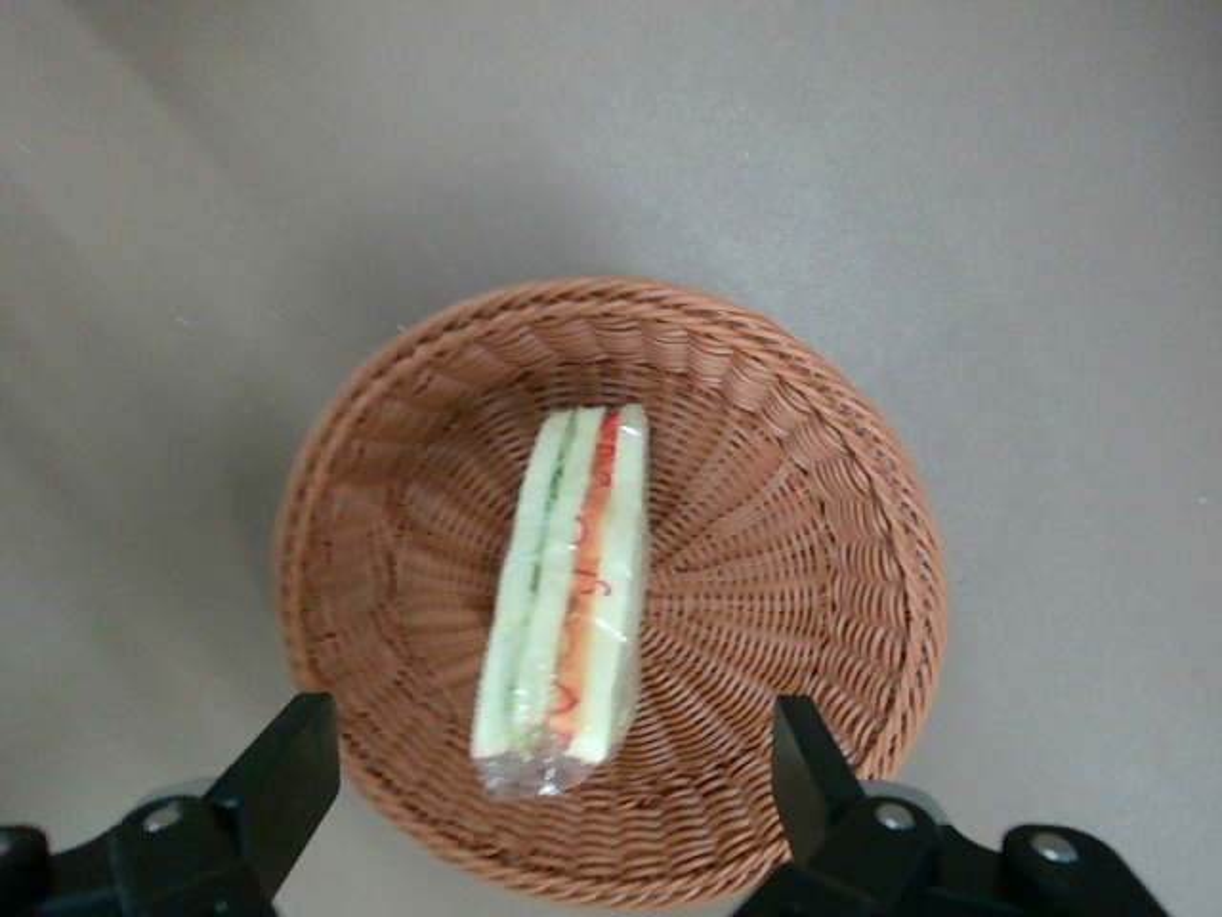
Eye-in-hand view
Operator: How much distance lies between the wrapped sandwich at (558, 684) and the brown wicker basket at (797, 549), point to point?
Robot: 5.7 inches
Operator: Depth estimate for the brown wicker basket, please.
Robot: 13.8 inches
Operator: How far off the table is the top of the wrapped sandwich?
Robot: 5.2 inches
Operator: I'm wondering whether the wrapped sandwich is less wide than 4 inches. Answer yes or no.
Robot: Yes
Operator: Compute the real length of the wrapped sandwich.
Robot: 6.1 inches
